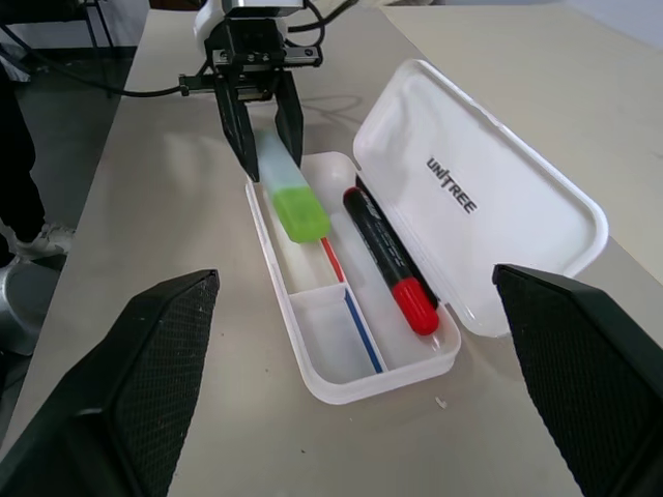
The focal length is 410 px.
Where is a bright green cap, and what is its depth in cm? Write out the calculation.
Pixel: (300, 218)
Edge pixels: (288, 188), (314, 240)
Size in pixels = √((314 − 288)² + (240 − 188)²) = 58 px
Physical size ≈ 4.0 cm
Depth = focal length × physical size ÷ size in pixels = 410 × 4.0 ÷ 58 = 28.3 cm
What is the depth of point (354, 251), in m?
0.28
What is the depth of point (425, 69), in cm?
26.9
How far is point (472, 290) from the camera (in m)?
0.22
